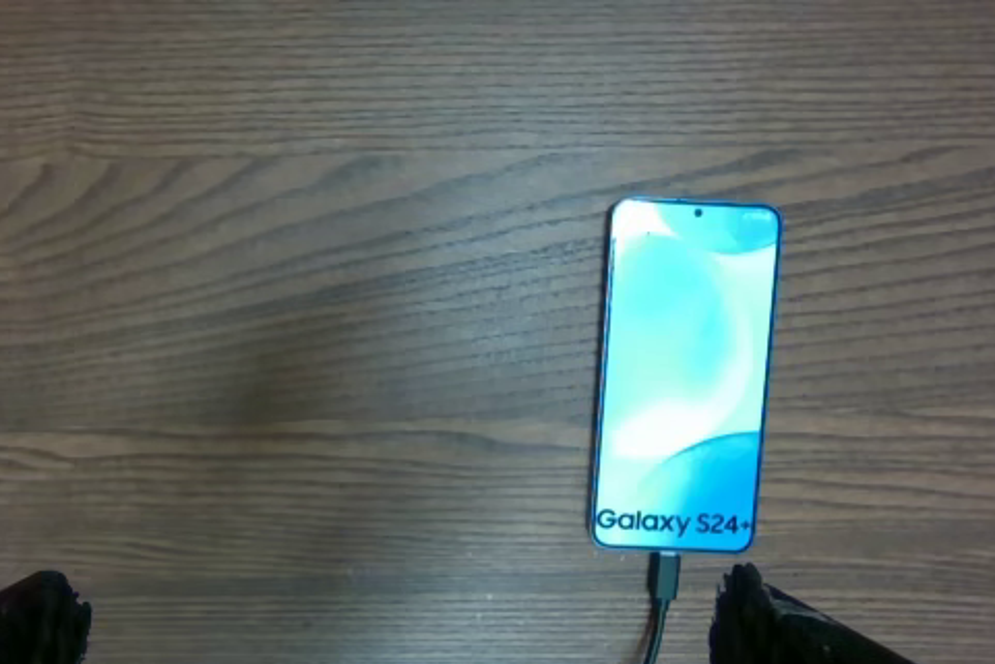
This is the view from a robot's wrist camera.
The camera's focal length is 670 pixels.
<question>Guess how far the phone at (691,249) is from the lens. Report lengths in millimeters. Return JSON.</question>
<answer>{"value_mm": 295}</answer>
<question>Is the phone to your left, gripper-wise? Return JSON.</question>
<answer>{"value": false}</answer>
